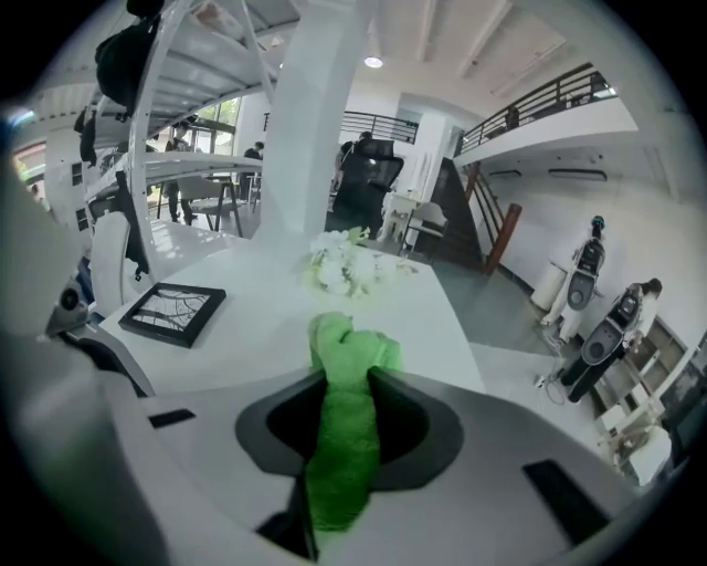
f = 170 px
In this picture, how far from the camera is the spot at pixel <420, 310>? I'd estimate 32.5 cm.
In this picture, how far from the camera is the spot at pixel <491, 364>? I'd estimate 99.7 cm.
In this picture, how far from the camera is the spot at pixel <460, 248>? I'd estimate 259.6 cm.
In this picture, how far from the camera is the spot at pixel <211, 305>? I'd estimate 19.9 cm.
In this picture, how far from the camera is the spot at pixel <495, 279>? I'd estimate 242.9 cm.
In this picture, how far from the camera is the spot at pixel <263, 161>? I'd estimate 50.4 cm.
